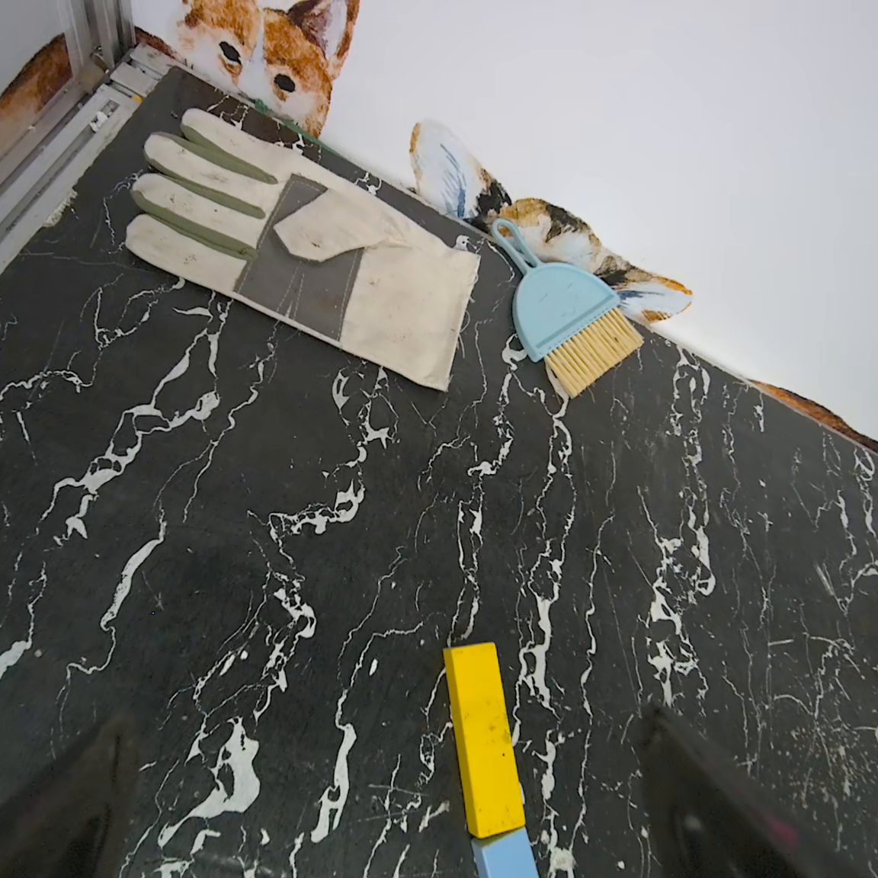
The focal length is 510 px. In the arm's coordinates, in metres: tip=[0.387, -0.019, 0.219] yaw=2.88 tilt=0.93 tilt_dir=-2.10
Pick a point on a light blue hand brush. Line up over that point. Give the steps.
Light blue hand brush: at (573, 328)
Spot straight below the gripper: (263, 703)
Gap right in the image ≈ 0.229 m
Gap up in the image ≈ 0.266 m
Image right, in the arm's axes = (cos(yaw), sin(yaw)) = (cos(2.88), sin(2.88)) = (-0.966, 0.259)
Image up, in the arm's axes = (-sin(yaw), cos(yaw)) = (-0.259, -0.966)
Move = gap right * image right + gap up * image up = 0.229 * (-0.966, 0.259) + 0.266 * (-0.259, -0.966) = (-0.290, -0.198) m
New position = tip + move = (0.387, -0.019) + (-0.290, -0.198) = (0.097, -0.217) m
Length of the move = sqrt((-0.290)^2 + (-0.198)^2) = 0.351 m
Lined up to begin with (within 0.02 m)? 0.351 >= 0.02, so no
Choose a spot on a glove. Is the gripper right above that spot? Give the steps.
Glove: at (253, 223)
Spot straight below the gripper: (263, 703)
Gap right in the image ≈ -0.037 m
Gap up in the image ≈ 0.294 m
Image right, in the arm's axes = (cos(yaw), sin(yaw)) = (cos(2.88), sin(2.88)) = (-0.966, 0.259)
Image up, in the arm's axes = (-sin(yaw), cos(yaw)) = (-0.259, -0.966)
Move = gap right * image right + gap up * image up = -0.037 * (-0.966, 0.259) + 0.294 * (-0.259, -0.966) = (-0.040, -0.294) m
New position = tip + move = (0.387, -0.019) + (-0.040, -0.294) = (0.347, -0.313) m
Length of the move = sqrt((-0.040)^2 + (-0.294)^2) = 0.297 m
Lined up (within 0.02 m)? 0.297 >= 0.02, so no
